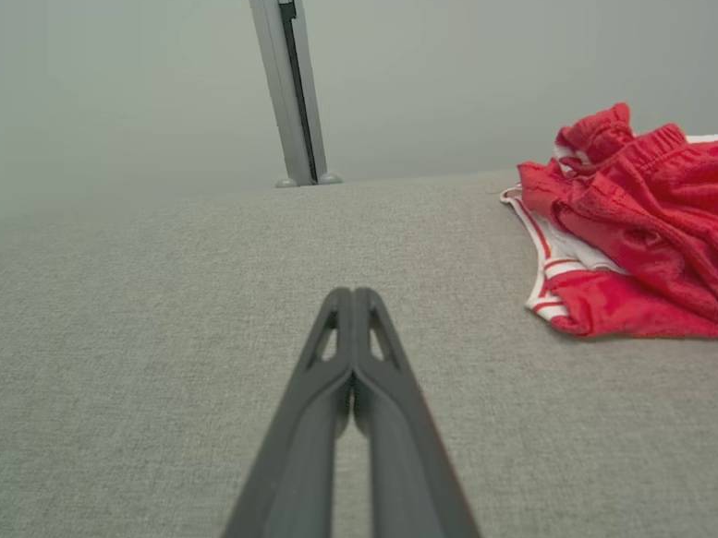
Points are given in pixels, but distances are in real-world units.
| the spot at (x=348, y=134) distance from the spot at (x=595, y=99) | 352mm |
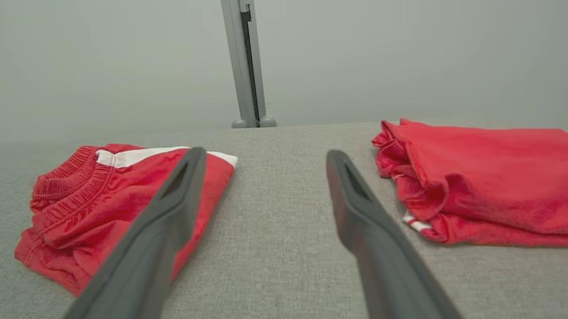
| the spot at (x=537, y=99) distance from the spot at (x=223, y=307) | 790mm |
